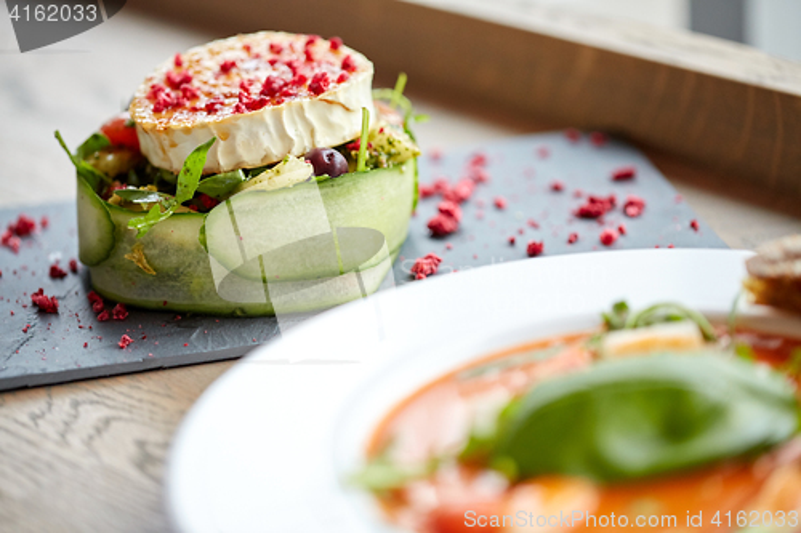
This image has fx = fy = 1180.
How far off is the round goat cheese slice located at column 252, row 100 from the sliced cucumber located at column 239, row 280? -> 2.0 inches
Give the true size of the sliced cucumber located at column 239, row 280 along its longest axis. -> 3.5 inches
